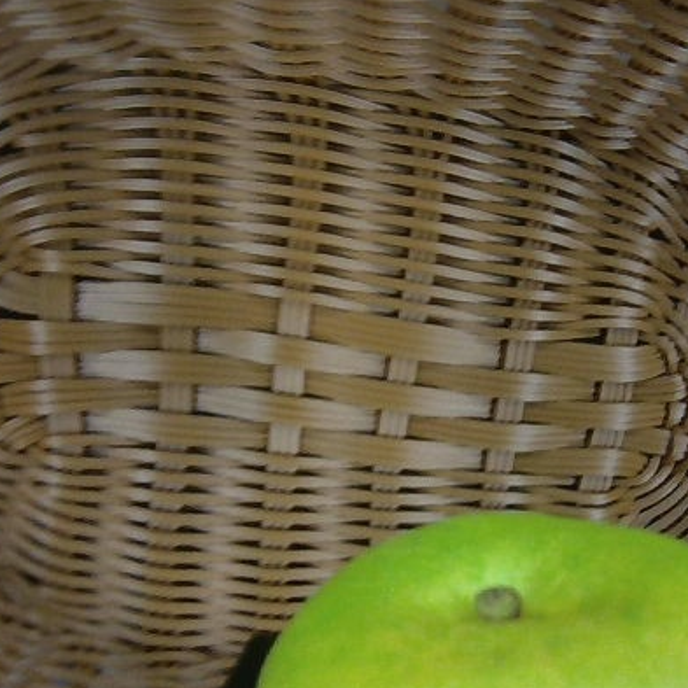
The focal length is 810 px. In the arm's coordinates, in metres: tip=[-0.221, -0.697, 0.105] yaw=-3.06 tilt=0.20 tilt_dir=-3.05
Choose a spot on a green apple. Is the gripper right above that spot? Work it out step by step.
Green apple: pixel (491, 645)
Going straight down, the gripper lands at: (513, 653)
Offset right in the image ≈ -0.010 m
Offset up in the image ≈ 0.013 m
Image right, in the arm's axes = (cos(yaw), sin(yaw)) = (cos(-3.06), sin(-3.06)) = (-0.997, -0.082)
Image up, in the arm's axes = (-sin(yaw), cos(yaw)) = (0.082, -0.997)
Move = offset right × image right + offset up × image up = -0.010 × (-0.997, -0.082) + 0.013 × (0.082, -0.997) = (0.011, -0.012) m
Target = tip + move = (-0.221, -0.697) + (0.011, -0.012) = (-0.210, -0.709) m
Length of the move = √(0.011² + (-0.012)²) = 0.016 m
Lined up (within 0.02 m)? 0.016 < 0.02, so yes
